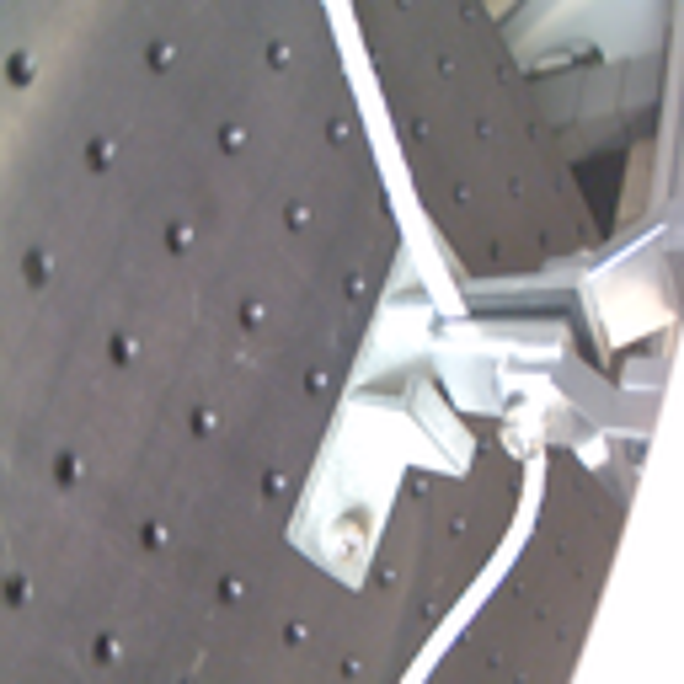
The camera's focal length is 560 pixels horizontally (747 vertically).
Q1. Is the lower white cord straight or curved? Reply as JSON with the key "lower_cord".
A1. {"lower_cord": "curved"}

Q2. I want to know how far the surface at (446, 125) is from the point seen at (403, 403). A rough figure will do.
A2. about 0.09 m

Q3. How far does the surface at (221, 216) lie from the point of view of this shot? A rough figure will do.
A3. about 0.14 m

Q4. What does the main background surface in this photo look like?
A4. It is a dark grey-brown surface covered with a regular pattern of small dark round dots.

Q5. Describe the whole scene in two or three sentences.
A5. A pale metal bracket is set against a dark surface dotted with small round spots, with a silvery mechanical assembly beside it. One white cord or rod comes down from the top, and another white cord curves away toward the bottom. Part of a lighter, cluttered background shows at the upper right.

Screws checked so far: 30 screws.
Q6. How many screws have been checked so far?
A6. 30 screws

